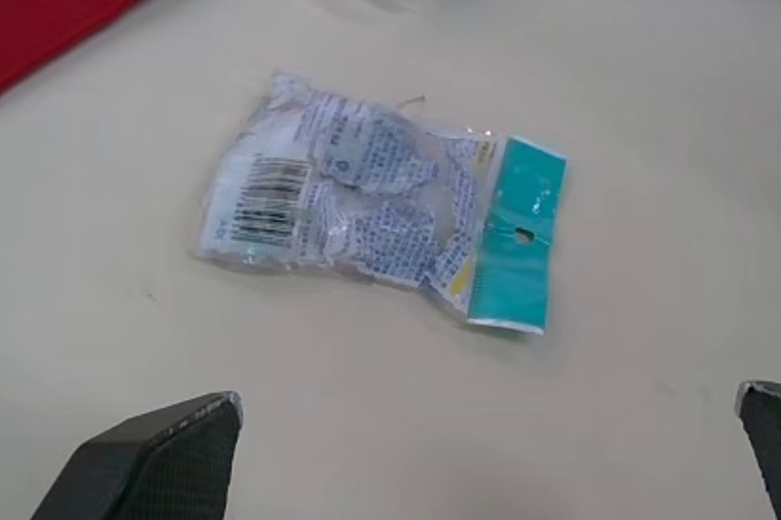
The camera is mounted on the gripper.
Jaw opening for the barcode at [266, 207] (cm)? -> It's about 1.4 cm across.
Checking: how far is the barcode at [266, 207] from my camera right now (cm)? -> The depth is 18.0 cm.
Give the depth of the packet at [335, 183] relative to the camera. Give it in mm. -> It's roughly 189 mm from the lens.
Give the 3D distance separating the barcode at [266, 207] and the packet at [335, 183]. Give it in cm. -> About 2.0 cm apart.
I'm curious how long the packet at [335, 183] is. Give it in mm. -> Roughly 86 mm at its longest.
